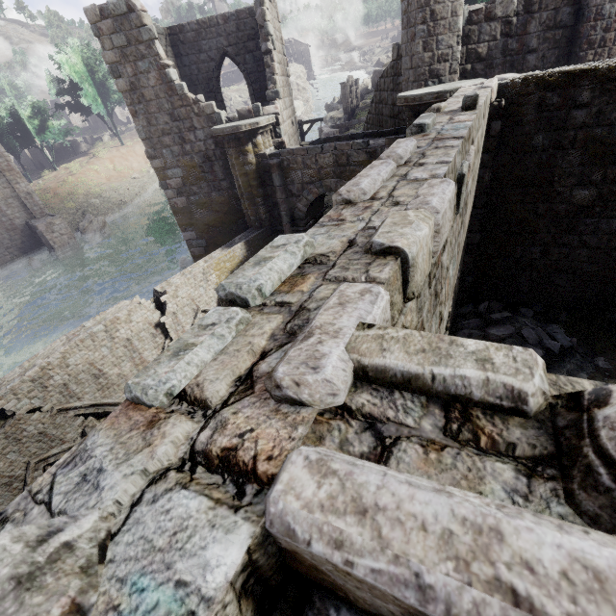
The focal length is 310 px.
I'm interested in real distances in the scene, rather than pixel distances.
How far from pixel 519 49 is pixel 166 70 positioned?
1202 centimetres

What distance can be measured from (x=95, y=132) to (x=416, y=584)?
300ft

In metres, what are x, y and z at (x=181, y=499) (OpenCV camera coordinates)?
(-0.32, 0.48, 0.78)

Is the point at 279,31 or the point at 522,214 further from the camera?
the point at 279,31

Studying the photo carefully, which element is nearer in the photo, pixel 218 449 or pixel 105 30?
pixel 218 449

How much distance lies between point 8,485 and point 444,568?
38.4ft

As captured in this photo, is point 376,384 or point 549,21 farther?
point 549,21

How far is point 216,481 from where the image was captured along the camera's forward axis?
800 millimetres

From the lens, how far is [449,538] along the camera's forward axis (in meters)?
0.56

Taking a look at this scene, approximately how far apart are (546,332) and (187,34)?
2013cm

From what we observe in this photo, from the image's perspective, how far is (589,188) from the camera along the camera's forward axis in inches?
296

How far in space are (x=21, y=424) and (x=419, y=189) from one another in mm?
10681

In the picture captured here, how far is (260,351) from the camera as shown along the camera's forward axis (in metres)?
1.21

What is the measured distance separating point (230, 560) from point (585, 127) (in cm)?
1010

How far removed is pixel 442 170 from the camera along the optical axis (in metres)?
2.60

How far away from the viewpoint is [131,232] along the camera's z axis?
31266 millimetres

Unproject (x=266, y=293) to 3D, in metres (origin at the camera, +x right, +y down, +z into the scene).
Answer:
(-0.21, -0.07, 1.54)

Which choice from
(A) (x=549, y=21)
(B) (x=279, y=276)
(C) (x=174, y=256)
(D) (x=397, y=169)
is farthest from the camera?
(C) (x=174, y=256)

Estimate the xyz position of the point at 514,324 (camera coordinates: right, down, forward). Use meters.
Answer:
(6.01, 0.49, 8.96)

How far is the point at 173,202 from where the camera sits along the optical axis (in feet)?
47.7

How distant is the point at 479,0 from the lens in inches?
1233

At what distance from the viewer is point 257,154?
1200 centimetres

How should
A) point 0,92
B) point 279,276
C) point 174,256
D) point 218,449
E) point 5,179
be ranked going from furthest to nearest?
1. point 0,92
2. point 5,179
3. point 174,256
4. point 279,276
5. point 218,449
